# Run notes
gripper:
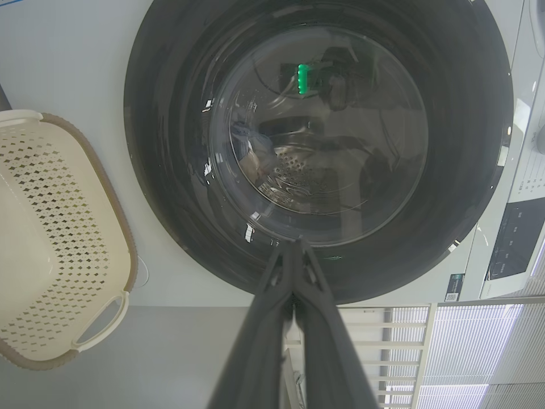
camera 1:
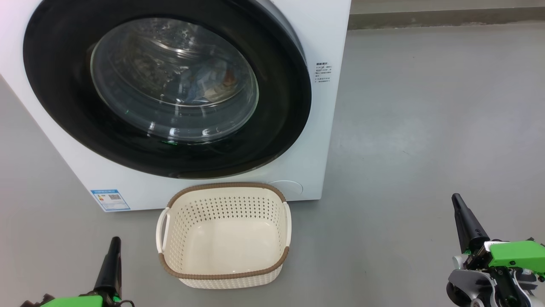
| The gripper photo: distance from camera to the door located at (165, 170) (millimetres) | 408 |
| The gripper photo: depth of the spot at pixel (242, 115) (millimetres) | 390 |
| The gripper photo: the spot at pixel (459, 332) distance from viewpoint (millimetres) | 730 |
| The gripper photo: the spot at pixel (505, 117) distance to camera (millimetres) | 287 |
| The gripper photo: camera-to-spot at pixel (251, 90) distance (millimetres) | 373 |
